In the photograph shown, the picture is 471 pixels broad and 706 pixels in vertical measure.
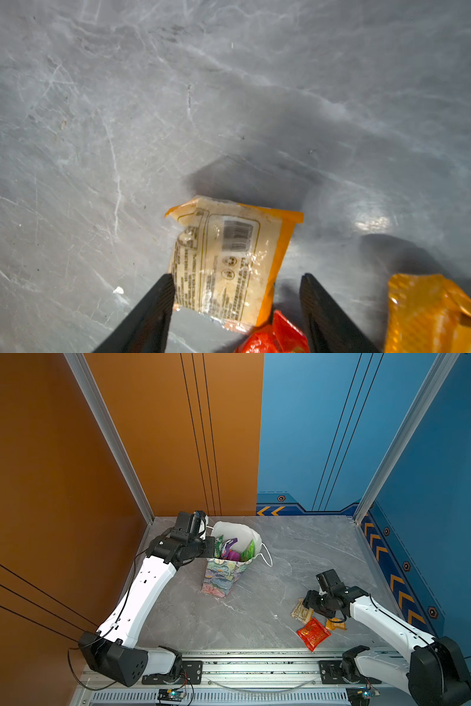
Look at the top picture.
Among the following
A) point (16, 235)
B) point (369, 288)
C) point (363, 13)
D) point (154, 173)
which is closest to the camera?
point (363, 13)

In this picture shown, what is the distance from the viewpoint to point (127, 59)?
0.127 m

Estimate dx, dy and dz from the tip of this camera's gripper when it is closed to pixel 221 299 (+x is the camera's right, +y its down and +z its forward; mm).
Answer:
(-7, 17, 18)

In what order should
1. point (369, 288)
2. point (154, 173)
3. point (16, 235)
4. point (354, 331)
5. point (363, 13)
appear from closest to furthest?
point (354, 331), point (363, 13), point (369, 288), point (154, 173), point (16, 235)

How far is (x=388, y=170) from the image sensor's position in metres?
0.098

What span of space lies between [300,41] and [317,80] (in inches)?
0.76

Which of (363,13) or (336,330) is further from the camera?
(363,13)

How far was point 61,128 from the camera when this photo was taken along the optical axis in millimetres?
158

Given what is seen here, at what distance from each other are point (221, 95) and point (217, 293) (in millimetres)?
105

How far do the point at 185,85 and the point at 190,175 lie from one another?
0.053 metres

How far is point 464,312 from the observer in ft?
0.294

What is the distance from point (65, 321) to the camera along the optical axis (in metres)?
0.220

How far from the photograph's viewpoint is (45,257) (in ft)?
0.673

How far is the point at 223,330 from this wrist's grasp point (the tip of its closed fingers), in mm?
86

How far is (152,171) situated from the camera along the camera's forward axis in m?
0.141

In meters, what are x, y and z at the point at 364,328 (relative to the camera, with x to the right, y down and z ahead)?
(0.077, 0.085, 0.120)

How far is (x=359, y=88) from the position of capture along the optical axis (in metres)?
0.094

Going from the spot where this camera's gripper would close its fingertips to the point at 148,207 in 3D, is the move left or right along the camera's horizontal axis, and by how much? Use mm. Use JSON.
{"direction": "left", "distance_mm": 64}

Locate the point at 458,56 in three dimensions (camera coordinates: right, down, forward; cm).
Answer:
(9.3, -4.7, 8.1)

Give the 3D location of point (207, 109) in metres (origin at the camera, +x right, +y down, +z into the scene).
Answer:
(-0.017, -0.038, 0.119)

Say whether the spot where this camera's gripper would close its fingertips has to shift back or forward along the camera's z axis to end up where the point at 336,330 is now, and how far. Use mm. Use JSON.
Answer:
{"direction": "back", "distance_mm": 32}

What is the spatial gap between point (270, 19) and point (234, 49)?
0.071 feet

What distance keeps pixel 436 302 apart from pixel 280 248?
7.0 cm

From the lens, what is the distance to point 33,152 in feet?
0.572

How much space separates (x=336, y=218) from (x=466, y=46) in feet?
0.286

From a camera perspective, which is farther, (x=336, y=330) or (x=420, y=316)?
(x=420, y=316)

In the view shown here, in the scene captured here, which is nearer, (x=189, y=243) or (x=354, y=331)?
(x=354, y=331)
